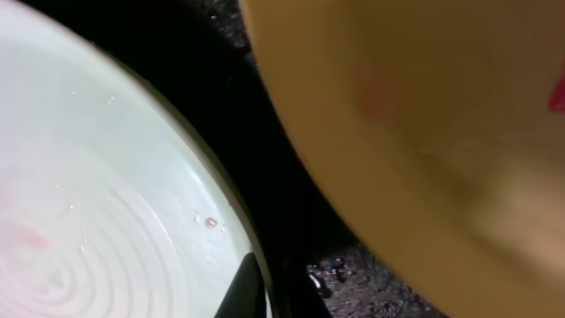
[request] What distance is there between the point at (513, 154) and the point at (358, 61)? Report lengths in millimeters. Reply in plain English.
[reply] A straight line from the point at (513, 154) to the point at (358, 61) would be 37 mm long.
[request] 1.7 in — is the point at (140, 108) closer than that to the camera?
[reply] No.
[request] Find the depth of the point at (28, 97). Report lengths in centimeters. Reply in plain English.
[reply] From the viewpoint of this photo, the point at (28, 97) is 9.0 cm away.
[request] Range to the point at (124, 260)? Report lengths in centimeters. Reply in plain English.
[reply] Relative to the camera, the point at (124, 260) sits at a depth of 10.9 cm.
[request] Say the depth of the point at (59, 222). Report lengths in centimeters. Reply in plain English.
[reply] The point at (59, 222) lies at roughly 10.7 cm from the camera.
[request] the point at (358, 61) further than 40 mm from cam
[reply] Yes.
